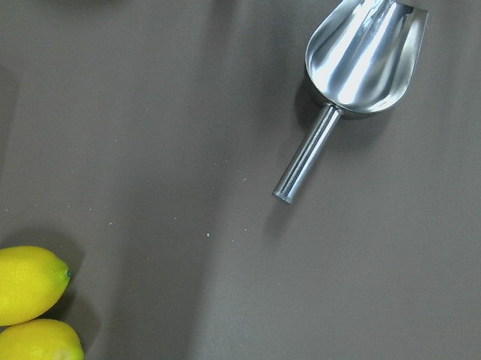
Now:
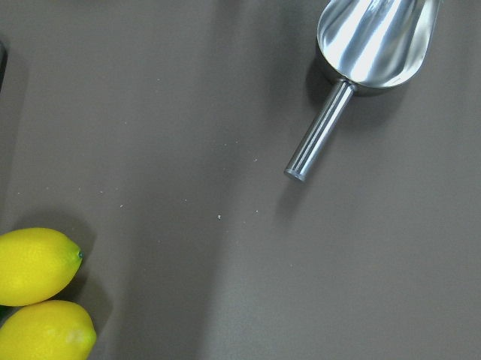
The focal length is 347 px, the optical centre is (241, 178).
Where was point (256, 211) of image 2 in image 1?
[245, 229]
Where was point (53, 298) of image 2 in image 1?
[41, 316]
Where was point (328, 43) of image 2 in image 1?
[316, 67]
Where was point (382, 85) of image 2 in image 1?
[369, 108]
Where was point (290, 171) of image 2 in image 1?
[278, 193]
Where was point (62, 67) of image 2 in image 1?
[52, 84]
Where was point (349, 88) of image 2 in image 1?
[336, 112]
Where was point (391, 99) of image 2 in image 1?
[378, 119]
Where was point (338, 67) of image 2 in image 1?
[326, 91]
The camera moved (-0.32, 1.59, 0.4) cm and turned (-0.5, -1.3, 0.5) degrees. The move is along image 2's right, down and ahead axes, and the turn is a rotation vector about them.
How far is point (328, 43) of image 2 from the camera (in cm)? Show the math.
In image 1: (316, 67)
Lens distortion: small
With the camera's turn undone = (316, 67) rotated by (0.5, 1.3, -0.5) degrees = (324, 62)
Disparity in y = 62 - 43 = 19 px
Pixels from centre = 62 - 178 = -116 px
Depth = (focal length * move down - pixels from centre * move ahead) / disparity = (347 * 1.59 - (-116) * 0.4) / 19 = (551.73 - (-46.4)) / 19 = 598.13 / 19 = 31.5 cm
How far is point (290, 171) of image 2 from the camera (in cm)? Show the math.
In image 1: (278, 193)
Lens distortion: small
With the camera's turn undone = (278, 193) rotated by (0.5, 1.3, -0.5) degrees = (286, 190)
Disparity in y = 190 - 171 = 19 px
Pixels from centre = 190 - 178 = 12 px
Depth = (focal length * move down - pixels from centre * move ahead) / disparity = (347 * 1.59 - 12 * 0.4) / 19 = (551.73 - 4.8) / 19 = 546.93 / 19 = 28.8 cm
